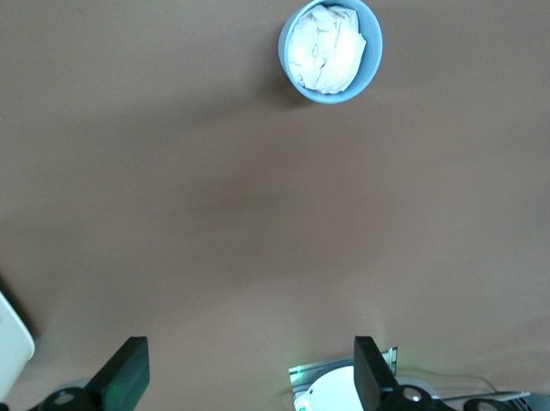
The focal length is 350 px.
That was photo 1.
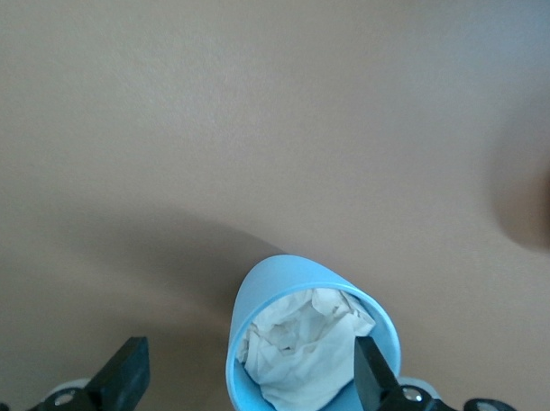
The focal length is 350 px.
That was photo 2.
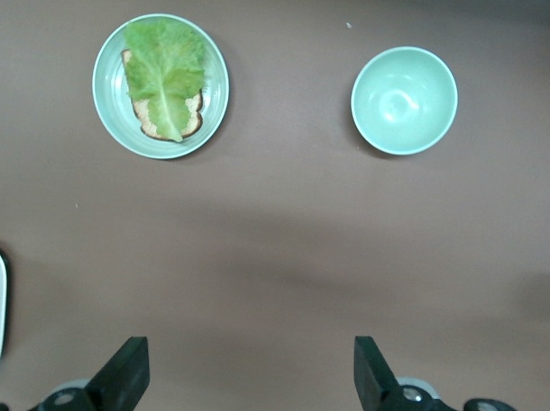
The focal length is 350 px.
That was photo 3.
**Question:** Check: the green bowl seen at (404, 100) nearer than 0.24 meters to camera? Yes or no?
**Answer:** no

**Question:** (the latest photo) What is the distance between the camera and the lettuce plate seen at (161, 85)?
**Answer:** about 0.483 meters

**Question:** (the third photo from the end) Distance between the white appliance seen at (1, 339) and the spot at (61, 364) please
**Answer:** about 0.127 meters

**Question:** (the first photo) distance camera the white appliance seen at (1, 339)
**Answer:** about 0.410 meters

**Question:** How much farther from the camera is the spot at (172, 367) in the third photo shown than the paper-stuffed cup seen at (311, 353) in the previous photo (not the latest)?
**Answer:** 0.393 meters

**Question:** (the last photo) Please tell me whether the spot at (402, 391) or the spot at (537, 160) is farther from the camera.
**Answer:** the spot at (537, 160)

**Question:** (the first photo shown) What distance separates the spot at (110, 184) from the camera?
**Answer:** about 0.400 meters

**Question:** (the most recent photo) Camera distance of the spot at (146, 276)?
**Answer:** about 0.560 meters

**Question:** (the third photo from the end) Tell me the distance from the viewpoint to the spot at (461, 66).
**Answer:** about 0.401 meters

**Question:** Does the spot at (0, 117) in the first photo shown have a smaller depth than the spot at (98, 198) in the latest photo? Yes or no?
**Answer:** yes

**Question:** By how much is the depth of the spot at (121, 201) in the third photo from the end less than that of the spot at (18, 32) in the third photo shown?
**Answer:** 0.111 meters

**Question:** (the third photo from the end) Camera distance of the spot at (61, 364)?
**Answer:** about 0.511 meters

